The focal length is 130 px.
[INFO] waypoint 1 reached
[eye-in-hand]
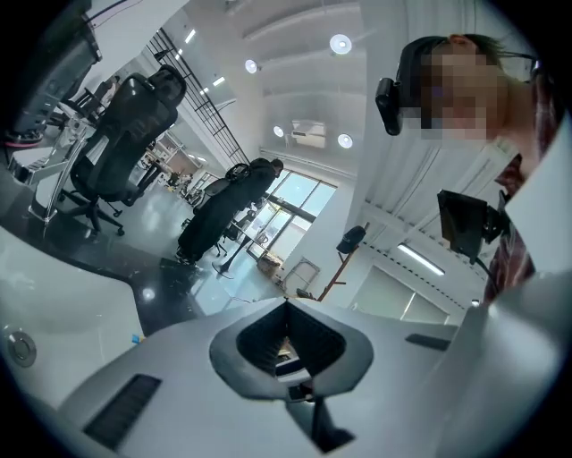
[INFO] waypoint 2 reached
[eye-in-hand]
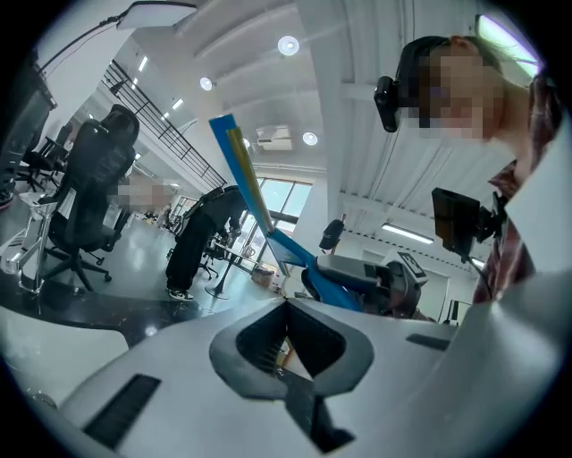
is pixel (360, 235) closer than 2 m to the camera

no

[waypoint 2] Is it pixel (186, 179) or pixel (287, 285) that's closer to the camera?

Pixel (287, 285) is nearer the lens.

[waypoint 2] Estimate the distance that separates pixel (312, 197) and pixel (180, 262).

roughly 4.61 m

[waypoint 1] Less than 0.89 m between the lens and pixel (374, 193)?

no

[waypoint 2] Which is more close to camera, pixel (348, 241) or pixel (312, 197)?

Going with pixel (348, 241).

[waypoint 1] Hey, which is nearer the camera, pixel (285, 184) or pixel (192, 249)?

Closer: pixel (192, 249)

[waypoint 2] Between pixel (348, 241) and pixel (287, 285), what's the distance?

Straight line: 2.38 m.

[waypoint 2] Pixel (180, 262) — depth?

Its depth is about 1.17 m.

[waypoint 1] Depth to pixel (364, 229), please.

1.02 m, roughly.

